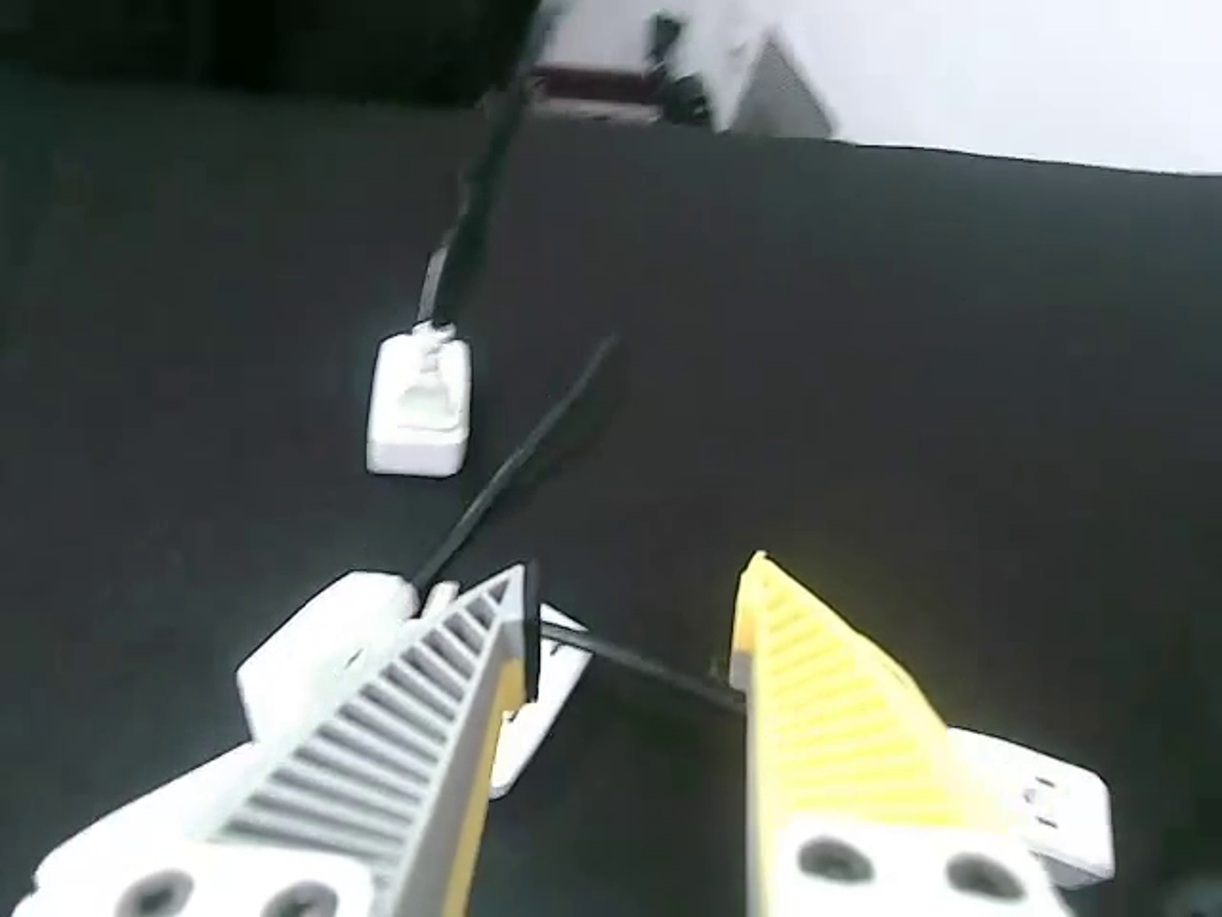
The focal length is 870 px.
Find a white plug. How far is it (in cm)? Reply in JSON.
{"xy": [417, 430], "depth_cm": 28.7}
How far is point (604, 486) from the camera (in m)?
0.309
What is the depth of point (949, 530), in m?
0.327
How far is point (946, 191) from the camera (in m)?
0.474
